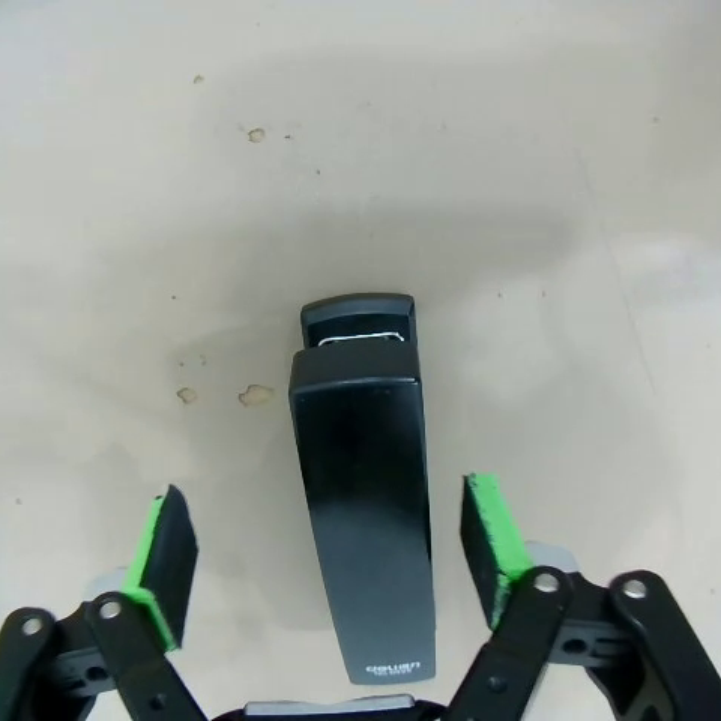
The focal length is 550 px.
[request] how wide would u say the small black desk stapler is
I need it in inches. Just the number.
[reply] 1.0
